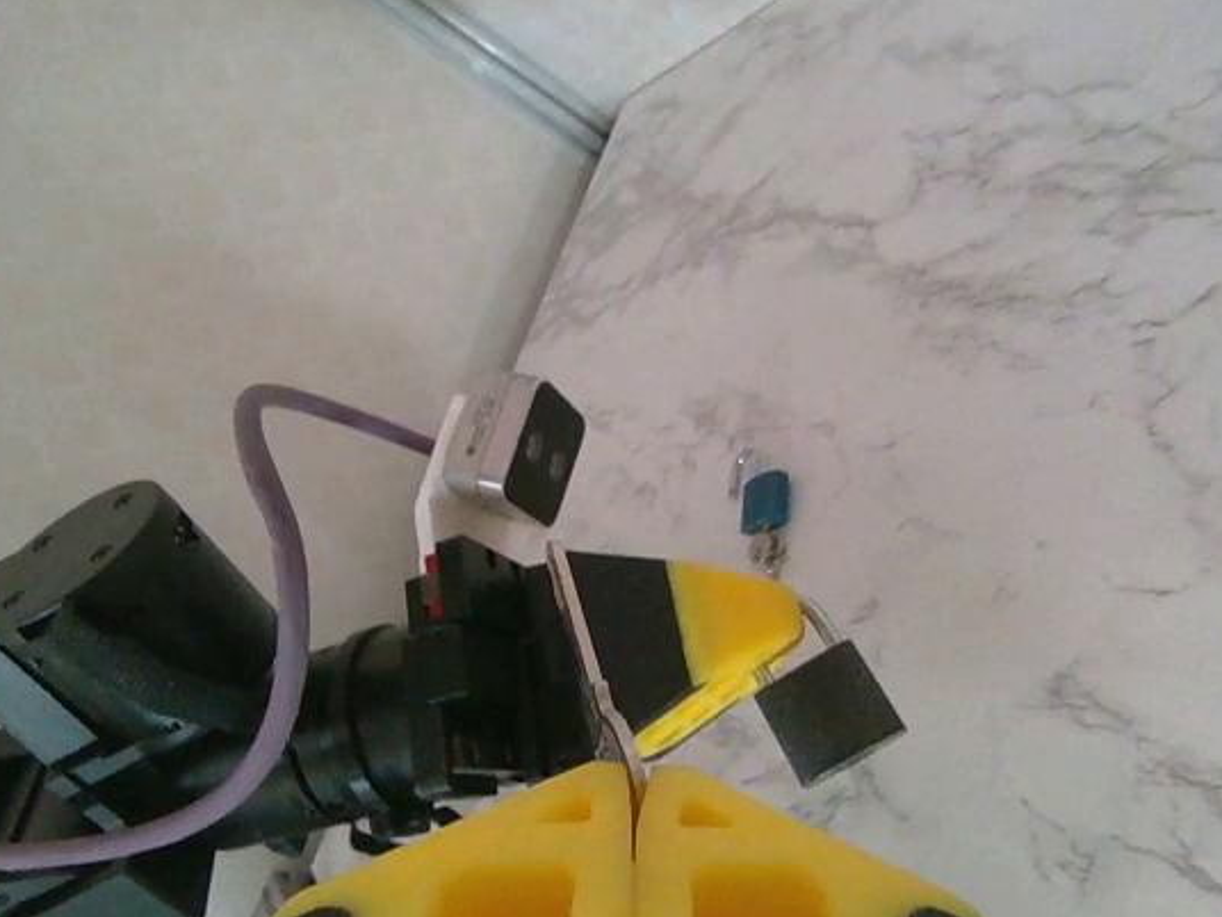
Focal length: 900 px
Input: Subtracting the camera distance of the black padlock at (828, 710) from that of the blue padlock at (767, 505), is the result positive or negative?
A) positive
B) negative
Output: A
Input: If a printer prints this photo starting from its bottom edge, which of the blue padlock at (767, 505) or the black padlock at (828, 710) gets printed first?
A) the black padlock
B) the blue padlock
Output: A
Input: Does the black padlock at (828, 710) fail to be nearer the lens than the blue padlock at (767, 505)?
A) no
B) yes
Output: A
